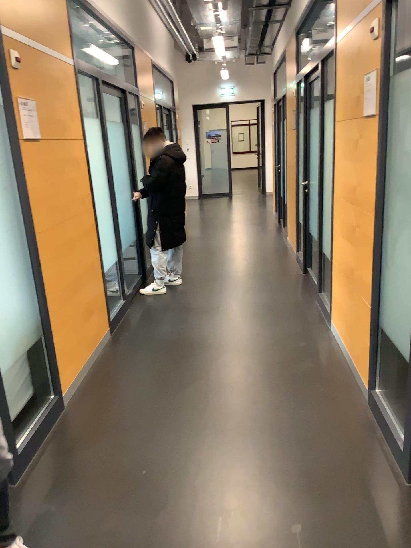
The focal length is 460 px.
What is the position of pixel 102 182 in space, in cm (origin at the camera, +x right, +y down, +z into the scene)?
(-86, -72, 383)

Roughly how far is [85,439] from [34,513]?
50 cm

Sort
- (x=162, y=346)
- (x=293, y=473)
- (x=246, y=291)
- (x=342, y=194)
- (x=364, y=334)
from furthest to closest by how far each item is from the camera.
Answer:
(x=246, y=291) → (x=162, y=346) → (x=342, y=194) → (x=364, y=334) → (x=293, y=473)

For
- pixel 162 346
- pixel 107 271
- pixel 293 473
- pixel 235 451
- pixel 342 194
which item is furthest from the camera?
pixel 107 271

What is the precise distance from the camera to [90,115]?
3.53 metres

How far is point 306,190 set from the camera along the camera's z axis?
4953 millimetres

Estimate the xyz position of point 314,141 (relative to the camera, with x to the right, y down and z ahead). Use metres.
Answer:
(1.11, -1.28, 4.60)

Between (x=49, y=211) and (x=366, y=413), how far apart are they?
83.0 inches

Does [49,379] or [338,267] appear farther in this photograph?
[338,267]

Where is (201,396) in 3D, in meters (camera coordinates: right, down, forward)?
(-0.02, 0.78, 2.78)

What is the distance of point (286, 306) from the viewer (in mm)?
4199

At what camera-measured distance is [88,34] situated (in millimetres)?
3564

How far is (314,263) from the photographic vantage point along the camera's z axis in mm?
4668

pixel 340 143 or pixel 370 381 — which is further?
pixel 340 143

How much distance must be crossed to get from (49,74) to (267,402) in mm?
2326

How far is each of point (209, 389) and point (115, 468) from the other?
32.6 inches

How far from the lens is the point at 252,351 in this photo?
333 cm

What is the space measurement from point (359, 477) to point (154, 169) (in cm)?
355

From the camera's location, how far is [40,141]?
2572mm

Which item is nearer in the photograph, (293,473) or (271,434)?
(293,473)

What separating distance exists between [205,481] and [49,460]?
0.82 metres

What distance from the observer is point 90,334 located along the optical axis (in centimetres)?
331

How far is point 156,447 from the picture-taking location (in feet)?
7.63
